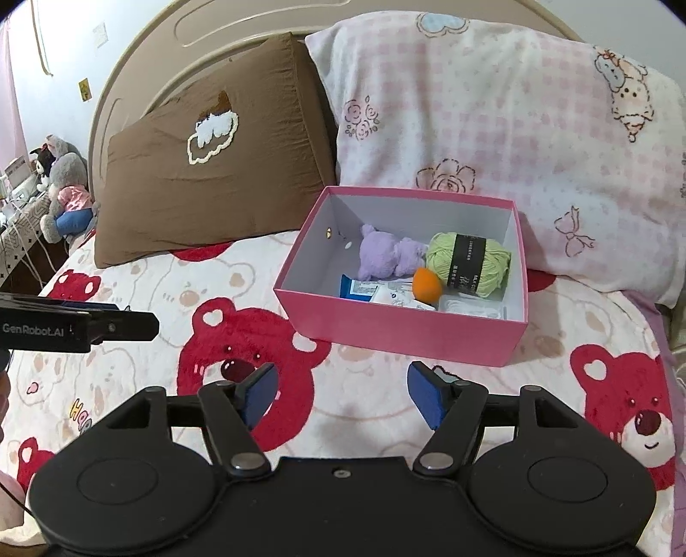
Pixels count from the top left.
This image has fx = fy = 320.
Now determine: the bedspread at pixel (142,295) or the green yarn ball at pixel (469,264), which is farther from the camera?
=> the bedspread
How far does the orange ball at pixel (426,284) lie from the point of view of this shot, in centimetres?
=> 41.0 cm
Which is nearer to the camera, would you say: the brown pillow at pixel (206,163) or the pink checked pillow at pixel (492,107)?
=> the pink checked pillow
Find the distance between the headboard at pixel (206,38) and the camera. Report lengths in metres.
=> 0.452 m
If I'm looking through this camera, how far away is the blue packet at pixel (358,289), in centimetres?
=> 44.3 cm
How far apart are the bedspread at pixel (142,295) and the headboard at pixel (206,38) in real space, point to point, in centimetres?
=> 55.6 cm
